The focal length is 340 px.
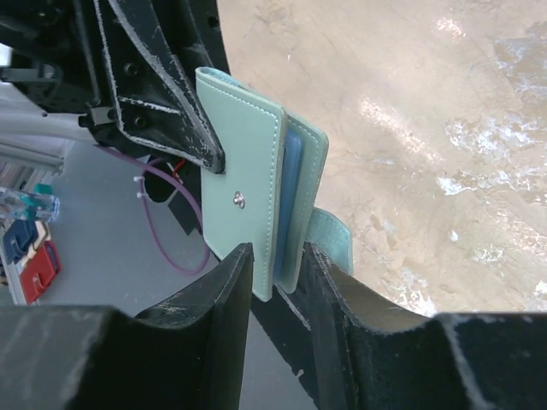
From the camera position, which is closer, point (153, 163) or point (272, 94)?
point (272, 94)

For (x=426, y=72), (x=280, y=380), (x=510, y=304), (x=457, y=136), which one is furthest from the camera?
(x=280, y=380)

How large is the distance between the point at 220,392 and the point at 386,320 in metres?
0.045

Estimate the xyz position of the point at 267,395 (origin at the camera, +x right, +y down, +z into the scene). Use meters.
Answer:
(-0.015, 0.211, 0.380)

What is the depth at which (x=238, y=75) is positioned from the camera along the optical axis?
1.551ft

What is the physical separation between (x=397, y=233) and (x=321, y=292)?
0.850ft

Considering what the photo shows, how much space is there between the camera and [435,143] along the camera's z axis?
32.8 cm

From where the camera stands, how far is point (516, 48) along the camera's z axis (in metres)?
0.302

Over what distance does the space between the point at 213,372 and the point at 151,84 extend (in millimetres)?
164

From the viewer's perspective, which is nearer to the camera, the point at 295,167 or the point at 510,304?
the point at 295,167

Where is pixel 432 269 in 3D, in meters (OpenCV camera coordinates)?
(0.144, 0.056, 0.316)

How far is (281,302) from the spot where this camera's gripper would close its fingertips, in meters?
0.252

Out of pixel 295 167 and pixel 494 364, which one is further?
pixel 295 167

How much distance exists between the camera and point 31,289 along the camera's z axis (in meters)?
0.648

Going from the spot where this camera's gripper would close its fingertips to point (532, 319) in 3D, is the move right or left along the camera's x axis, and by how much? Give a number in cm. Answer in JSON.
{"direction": "right", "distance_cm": 2.7}

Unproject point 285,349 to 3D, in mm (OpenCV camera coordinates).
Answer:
(6, 156, 375)

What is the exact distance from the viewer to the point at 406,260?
329mm

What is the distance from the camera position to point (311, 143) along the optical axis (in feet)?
0.420

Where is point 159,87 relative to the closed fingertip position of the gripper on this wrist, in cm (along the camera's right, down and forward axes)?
(-6.4, -8.4, 3.2)

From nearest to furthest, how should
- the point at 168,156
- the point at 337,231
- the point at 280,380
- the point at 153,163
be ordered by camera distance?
the point at 337,231 < the point at 280,380 < the point at 168,156 < the point at 153,163

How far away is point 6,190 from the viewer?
1.966ft

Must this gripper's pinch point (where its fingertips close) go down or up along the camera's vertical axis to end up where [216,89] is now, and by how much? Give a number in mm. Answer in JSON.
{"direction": "up", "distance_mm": 71}

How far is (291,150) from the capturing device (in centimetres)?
13.1

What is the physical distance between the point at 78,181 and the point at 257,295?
61.0 centimetres

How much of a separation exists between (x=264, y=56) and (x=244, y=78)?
39mm

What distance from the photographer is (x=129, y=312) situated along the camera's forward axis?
51.7 centimetres

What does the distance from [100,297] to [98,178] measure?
212mm
